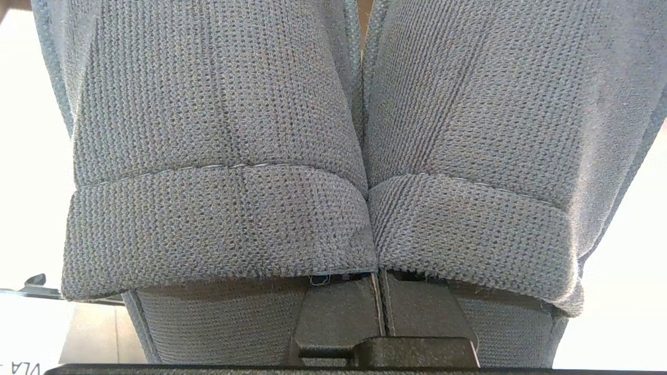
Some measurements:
* **depth at the point at (46, 175):** 64.4cm
* **the point at (620, 347) camera depth:** 60.2cm
* **depth of the point at (29, 252):** 60.8cm
* **estimated depth of the point at (44, 99):** 68.2cm
* **the point at (632, 285) camera distance:** 63.0cm
* **true distance the point at (620, 347) to the point at (44, 230):** 108.5cm
